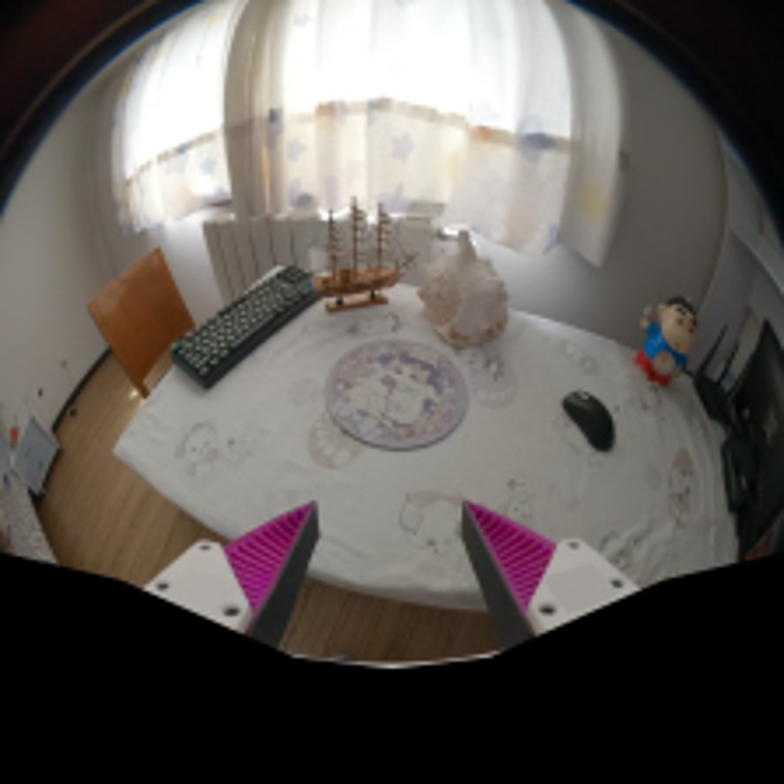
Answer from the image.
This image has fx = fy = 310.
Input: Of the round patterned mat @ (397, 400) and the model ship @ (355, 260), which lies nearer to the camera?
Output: The round patterned mat is closest.
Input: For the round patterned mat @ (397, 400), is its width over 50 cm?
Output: no
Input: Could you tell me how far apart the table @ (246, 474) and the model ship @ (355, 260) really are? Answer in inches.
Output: Around 16.4 in.
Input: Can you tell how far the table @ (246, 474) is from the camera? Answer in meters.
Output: The table @ (246, 474) sits about 0.371 m away.
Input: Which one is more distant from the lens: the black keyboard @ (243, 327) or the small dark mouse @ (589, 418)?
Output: Looks like the black keyboard.
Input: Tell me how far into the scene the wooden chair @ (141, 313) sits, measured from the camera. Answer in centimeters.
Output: About 72.5 cm from the camera.
